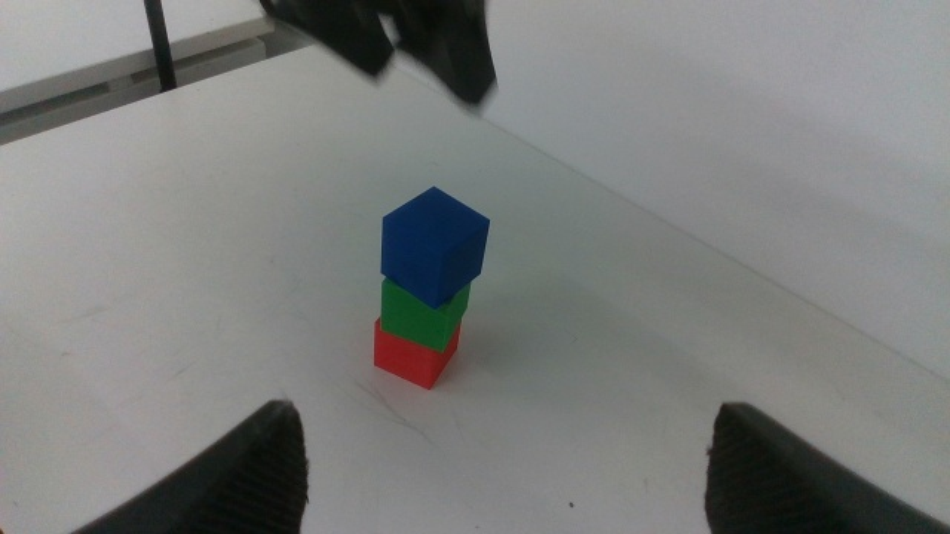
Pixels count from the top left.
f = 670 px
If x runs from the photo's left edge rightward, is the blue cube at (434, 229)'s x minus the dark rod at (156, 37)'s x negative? no
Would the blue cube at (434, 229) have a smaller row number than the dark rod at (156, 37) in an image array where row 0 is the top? no
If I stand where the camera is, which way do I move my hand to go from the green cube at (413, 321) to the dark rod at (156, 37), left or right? left
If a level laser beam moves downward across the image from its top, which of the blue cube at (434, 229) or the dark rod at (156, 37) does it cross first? the dark rod
